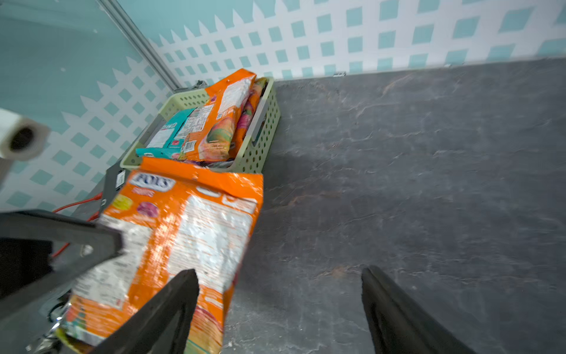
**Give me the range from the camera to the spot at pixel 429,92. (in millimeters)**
346 millimeters

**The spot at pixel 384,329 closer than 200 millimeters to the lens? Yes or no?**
yes

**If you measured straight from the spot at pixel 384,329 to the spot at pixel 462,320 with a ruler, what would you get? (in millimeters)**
186 millimeters

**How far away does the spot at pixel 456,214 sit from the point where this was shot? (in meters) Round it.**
0.23 meters

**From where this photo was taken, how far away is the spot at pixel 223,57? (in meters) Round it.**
0.59 meters

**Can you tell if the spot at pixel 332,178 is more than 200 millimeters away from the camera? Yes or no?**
yes

